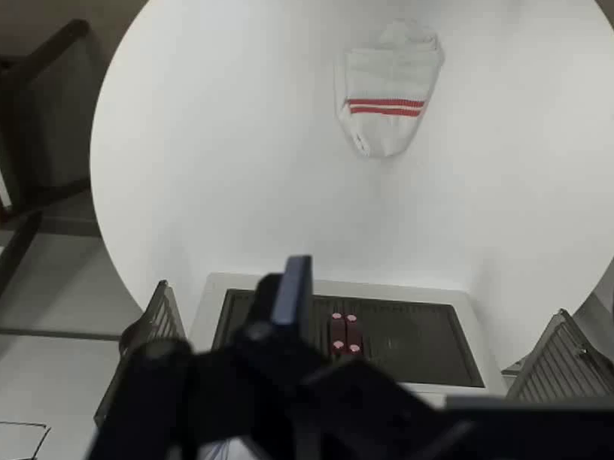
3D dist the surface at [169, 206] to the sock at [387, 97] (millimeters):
419
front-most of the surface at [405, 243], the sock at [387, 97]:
sock at [387, 97]
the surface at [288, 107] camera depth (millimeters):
881
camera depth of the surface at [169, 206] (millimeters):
980
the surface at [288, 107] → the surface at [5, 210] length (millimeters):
767
